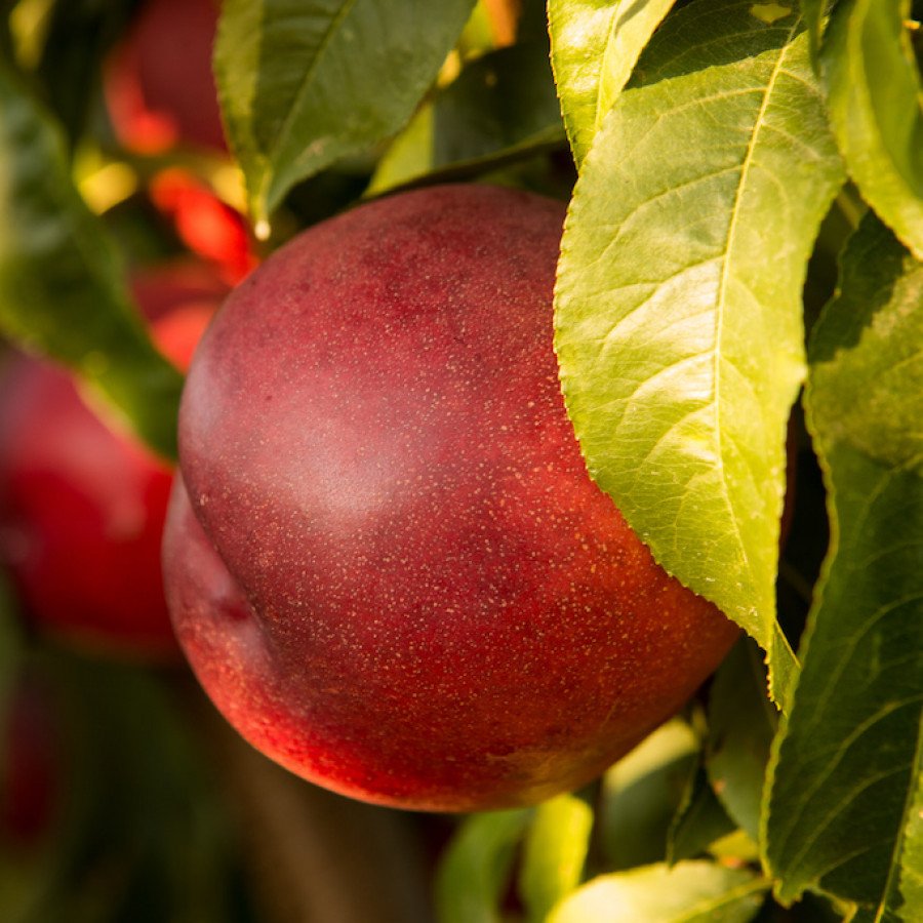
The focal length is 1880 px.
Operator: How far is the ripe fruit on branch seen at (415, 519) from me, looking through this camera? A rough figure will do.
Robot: It's roughly 20 centimetres from the lens.
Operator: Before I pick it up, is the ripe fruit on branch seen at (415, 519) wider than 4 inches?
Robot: No
